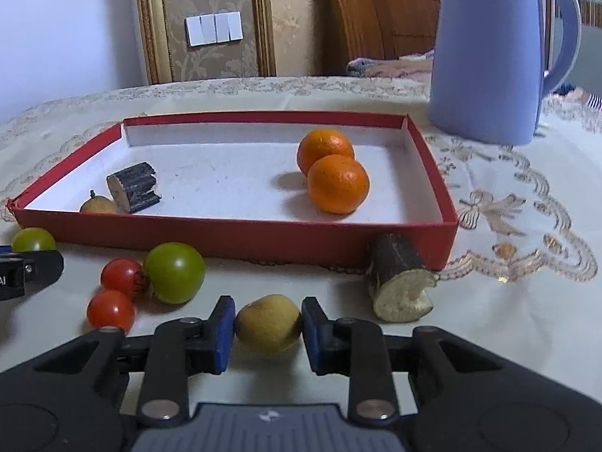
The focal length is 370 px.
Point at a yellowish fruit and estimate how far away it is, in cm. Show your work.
Pixel: (269, 322)
Edge pixels: (268, 295), (268, 355)
Apparent size = 355 - 295 = 60 px
Physical size ~ 2.3 cm
Depth = focal length * physical size / apparent size = 370 * 2.3 / 60 = 14.2 cm
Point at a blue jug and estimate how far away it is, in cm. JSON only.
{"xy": [492, 51], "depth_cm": 32.5}
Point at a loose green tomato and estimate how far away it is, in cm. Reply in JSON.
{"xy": [174, 272], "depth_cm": 18.7}
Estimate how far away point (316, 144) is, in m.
0.277
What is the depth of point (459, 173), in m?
0.304
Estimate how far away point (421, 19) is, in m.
1.318
